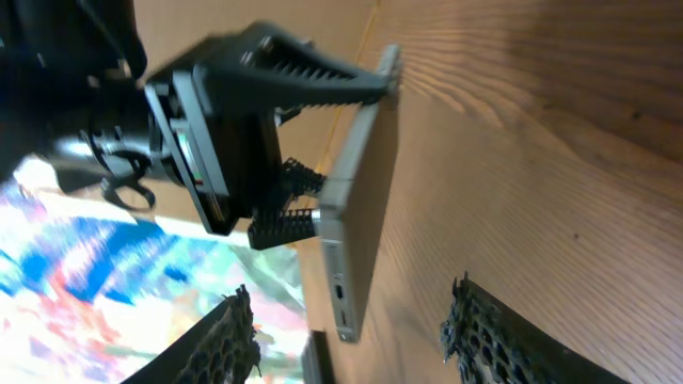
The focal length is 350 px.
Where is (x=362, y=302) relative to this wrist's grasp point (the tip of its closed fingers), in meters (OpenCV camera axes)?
(0.010, 0.009, 0.041)

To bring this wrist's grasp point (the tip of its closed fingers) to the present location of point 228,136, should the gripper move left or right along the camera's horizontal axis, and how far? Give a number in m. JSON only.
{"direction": "left", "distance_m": 0.054}

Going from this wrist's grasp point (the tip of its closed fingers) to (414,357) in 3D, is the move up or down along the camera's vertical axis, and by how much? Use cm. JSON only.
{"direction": "down", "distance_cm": 11.7}

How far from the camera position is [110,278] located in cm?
87.5

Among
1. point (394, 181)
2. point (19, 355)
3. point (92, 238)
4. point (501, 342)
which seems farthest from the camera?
point (19, 355)

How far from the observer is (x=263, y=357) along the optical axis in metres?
1.071

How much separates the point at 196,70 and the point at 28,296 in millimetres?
1068

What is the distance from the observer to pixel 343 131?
0.701 meters

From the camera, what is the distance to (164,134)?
0.161m

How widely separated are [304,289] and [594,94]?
604mm

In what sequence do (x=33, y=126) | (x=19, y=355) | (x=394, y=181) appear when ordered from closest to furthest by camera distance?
(x=33, y=126)
(x=394, y=181)
(x=19, y=355)

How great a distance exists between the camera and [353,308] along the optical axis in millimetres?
123

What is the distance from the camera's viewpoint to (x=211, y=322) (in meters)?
0.077

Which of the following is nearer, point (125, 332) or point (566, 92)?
point (566, 92)

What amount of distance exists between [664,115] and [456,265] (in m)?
0.167

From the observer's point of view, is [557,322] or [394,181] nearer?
[557,322]

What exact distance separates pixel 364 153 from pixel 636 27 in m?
0.190

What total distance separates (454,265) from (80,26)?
30.0cm

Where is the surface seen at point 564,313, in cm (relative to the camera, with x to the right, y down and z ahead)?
(12.8, 7.0, 19.4)

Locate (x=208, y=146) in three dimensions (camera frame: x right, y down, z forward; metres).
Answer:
(-0.060, -0.020, 0.159)

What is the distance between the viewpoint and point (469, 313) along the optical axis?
0.079 metres

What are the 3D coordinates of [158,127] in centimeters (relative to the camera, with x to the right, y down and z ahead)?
(-9.0, -3.2, 17.2)

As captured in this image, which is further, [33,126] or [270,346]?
[270,346]

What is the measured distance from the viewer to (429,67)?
41.9 cm

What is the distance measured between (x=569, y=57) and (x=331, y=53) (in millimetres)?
532

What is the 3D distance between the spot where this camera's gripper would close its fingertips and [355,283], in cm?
2.8

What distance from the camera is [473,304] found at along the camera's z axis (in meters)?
0.078
